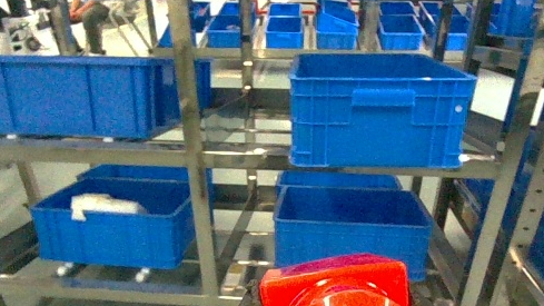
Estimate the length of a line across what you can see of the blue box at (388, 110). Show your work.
True size ~ 31.3 cm
Opposite edges: (290, 109), (467, 111)
Size in pixels = sqrt((467 - 290)**2 + (111 - 109)**2) = 177 px
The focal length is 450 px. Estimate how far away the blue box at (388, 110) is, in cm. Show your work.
Depth = focal length * true size / size in pixels = 450 * 31.3 / 177 = 79.6 cm
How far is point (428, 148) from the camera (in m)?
0.814
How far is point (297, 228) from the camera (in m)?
1.196
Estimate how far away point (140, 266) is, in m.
1.289
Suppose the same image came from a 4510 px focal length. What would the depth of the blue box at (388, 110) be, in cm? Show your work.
Depth = focal length * true size / size in pixels = 4510 * 31.3 / 177 = 797.5 cm
